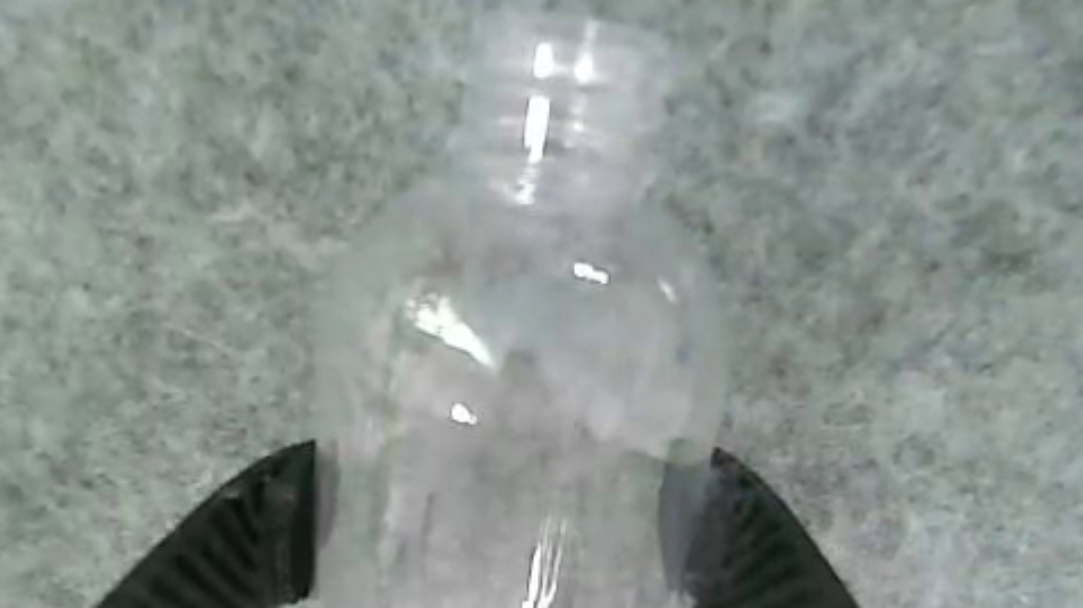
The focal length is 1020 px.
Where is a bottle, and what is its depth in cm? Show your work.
Pixel: (521, 339)
Edges: (318, 430), (708, 449)
Size in pixels = √((708 − 318)² + (449 − 430)²) = 390 px
Real size ≈ 4.8 cm
Depth = focal length × real size / size in pixels = 1020 × 4.8 / 390 = 12.6 cm
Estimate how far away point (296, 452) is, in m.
0.124
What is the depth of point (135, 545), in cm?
14.1
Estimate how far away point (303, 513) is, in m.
0.115
